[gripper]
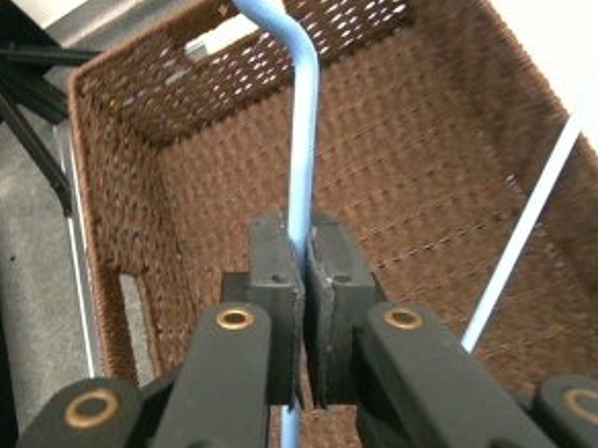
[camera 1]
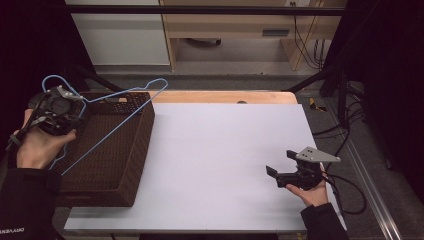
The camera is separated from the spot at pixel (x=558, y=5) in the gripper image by 35.2 centimeters.
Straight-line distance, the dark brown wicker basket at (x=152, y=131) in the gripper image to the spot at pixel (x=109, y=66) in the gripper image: 8.3 centimeters.
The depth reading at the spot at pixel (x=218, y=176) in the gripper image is 38.3 centimeters.
